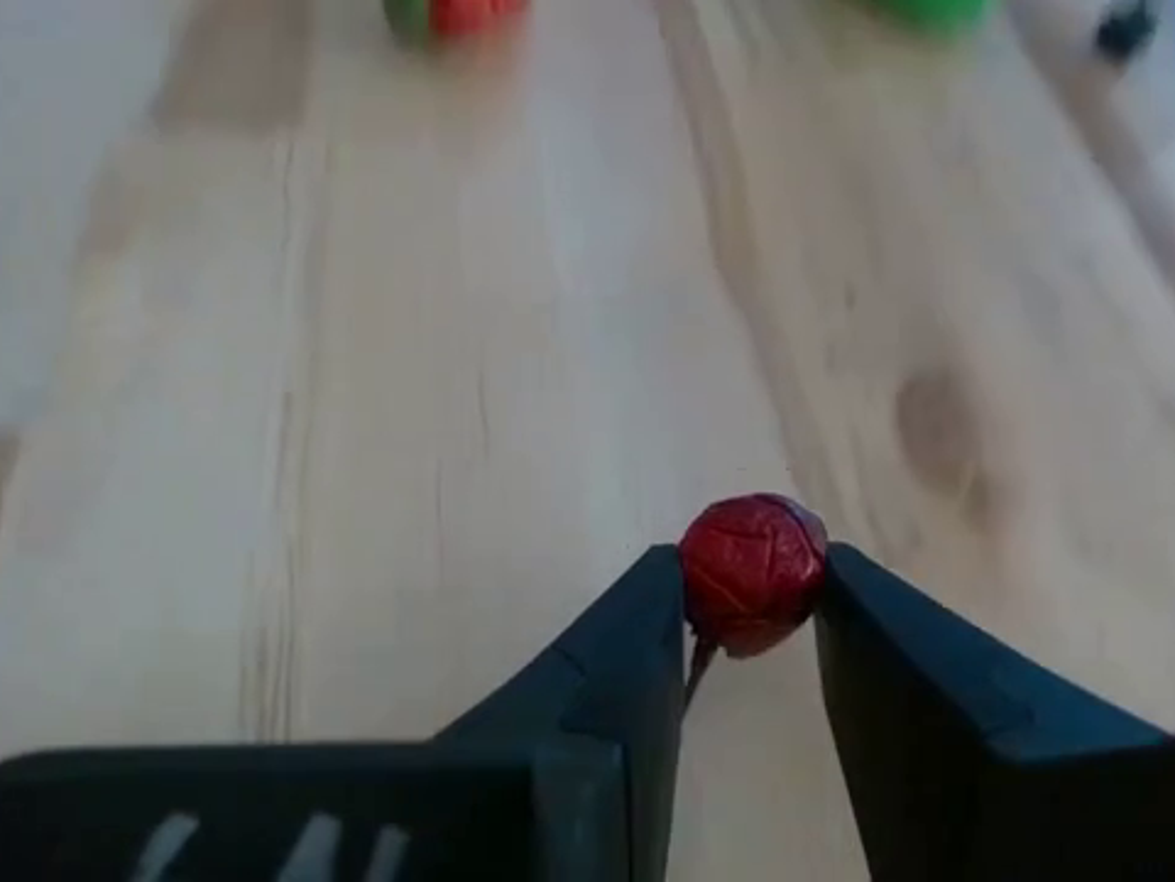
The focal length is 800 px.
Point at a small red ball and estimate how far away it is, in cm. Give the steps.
Position in the image: (752, 547)
Opposite edges: (752, 496), (752, 655)
Apparent size = 655 - 496 = 159 px
True size ≈ 1.9 cm
Depth = focal length * true size / apparent size = 800 * 1.9 / 159 = 9.6 cm
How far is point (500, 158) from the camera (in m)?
0.172
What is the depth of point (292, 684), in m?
0.114
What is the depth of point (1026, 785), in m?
0.053
